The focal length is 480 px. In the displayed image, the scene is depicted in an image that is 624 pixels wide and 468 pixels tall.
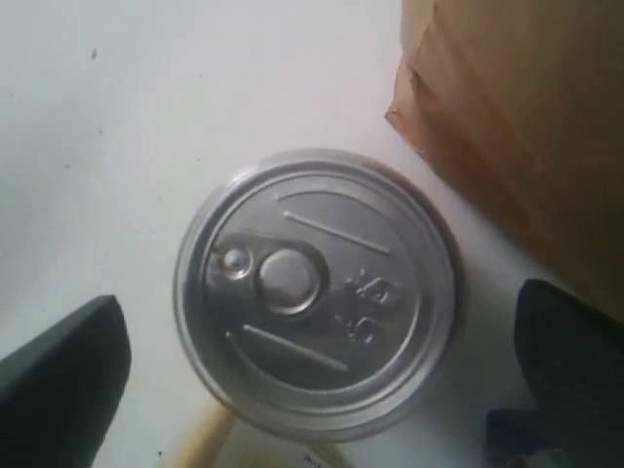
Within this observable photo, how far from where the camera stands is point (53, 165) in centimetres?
25.5

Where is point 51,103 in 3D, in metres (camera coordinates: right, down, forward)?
(-0.137, -0.057, 0.256)

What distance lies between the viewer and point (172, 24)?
0.25m

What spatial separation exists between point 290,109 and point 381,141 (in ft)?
0.16

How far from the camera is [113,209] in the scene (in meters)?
0.25

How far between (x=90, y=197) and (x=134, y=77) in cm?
6.6

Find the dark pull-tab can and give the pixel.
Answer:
(313, 292)

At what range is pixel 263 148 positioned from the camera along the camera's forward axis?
0.24 meters

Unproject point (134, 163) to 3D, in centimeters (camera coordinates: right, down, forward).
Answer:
(-9.2, -2.5, 25.0)

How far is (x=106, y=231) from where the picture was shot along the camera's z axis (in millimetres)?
251

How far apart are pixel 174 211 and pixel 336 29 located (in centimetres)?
12.3

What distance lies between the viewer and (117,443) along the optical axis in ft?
0.81

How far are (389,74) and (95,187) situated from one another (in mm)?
161

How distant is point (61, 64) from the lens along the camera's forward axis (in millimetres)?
256

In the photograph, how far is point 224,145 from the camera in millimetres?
245
